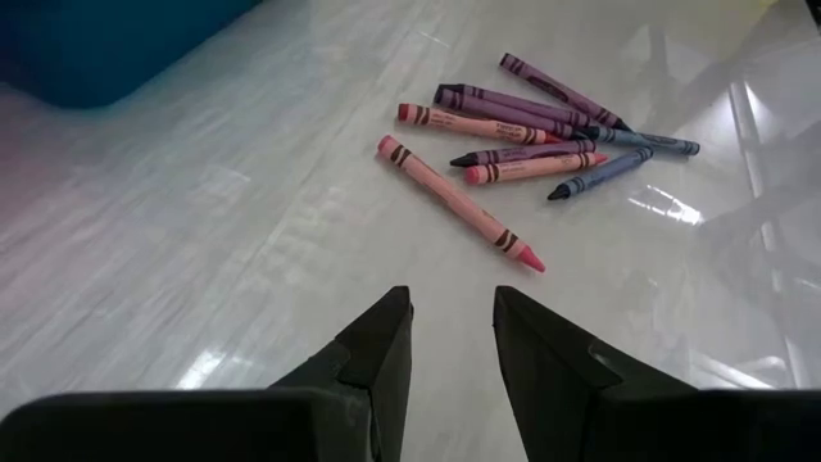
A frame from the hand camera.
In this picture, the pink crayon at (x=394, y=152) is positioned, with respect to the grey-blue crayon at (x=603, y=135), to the left.
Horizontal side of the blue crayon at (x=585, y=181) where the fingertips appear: left
